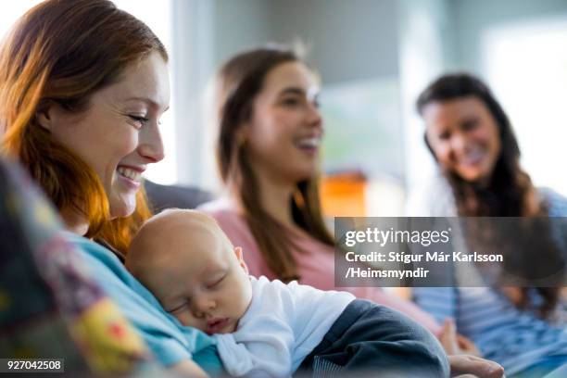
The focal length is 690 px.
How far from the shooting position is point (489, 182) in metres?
1.25

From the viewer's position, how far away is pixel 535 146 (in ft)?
10.4

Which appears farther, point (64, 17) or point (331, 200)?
point (331, 200)

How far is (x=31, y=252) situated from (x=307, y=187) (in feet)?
2.86

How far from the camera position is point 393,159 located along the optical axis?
129 inches

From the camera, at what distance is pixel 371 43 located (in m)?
3.44

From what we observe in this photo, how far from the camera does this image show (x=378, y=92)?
3357mm

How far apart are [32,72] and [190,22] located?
6.83ft

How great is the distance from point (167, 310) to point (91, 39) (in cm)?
27

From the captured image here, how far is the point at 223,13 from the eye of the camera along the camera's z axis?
3041 millimetres

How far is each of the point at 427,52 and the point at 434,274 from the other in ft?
9.96

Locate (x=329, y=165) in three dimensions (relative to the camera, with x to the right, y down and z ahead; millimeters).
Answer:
(218, -112, 3297)

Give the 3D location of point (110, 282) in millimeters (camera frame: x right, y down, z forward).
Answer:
(-134, 72, 537)

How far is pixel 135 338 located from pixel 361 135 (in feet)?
9.77

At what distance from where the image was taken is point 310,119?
4.16 feet

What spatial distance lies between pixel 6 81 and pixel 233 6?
2605mm

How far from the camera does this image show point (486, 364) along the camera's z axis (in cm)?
65

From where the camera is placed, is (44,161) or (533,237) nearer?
(44,161)

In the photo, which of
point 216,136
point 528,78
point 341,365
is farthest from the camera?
point 528,78

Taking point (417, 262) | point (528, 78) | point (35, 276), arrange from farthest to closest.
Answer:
point (528, 78) → point (417, 262) → point (35, 276)

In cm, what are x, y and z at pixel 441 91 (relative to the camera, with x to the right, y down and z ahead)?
(32, -20, 140)

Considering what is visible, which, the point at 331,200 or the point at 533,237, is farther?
the point at 331,200

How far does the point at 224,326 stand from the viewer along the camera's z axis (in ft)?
2.02
